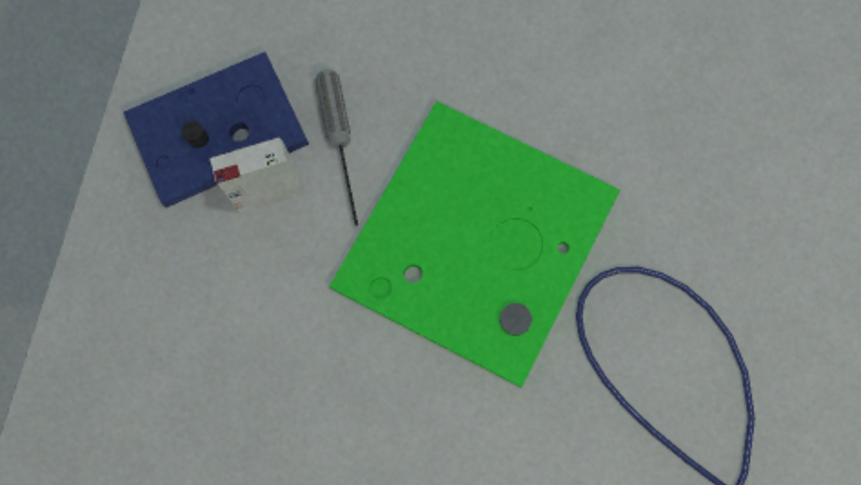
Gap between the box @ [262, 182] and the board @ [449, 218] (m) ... 0.065
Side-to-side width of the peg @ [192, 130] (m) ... 0.019
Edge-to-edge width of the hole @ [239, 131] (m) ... 0.018
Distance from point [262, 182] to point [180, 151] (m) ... 0.104
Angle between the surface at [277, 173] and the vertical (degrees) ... 1
